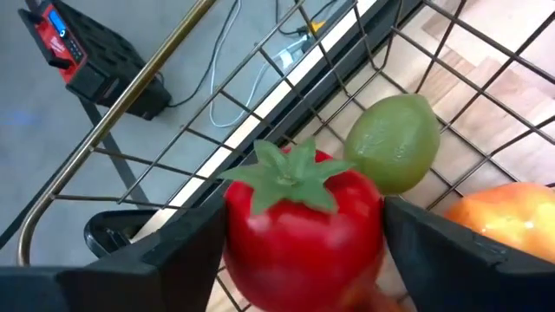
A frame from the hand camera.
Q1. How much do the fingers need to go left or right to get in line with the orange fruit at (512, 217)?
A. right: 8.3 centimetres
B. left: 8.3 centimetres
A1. A.

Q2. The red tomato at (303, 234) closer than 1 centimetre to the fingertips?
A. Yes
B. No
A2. B.

